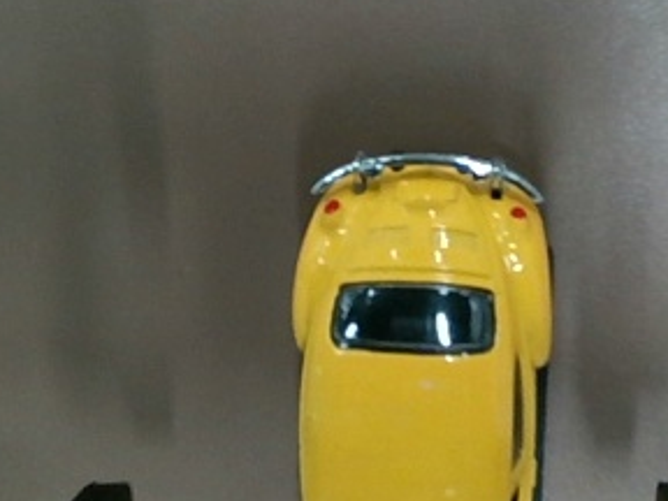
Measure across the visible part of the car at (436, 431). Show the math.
Physical span ≈ 4.1 cm
Opposite edges: (300, 431), (541, 431)
Span in the image = 541 − 300 = 241 px
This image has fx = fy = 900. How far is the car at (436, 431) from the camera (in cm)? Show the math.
Depth = focal length × physical span ÷ span in the image = 900 × 4.1 ÷ 241 = 15.3 cm
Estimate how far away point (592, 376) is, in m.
0.18
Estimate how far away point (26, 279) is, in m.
0.18
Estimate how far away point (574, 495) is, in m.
0.18
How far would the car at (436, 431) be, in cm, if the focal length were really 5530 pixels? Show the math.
Depth = focal length × physical span ÷ span in the image = 5530 × 4.1 ÷ 241 = 94.1 cm
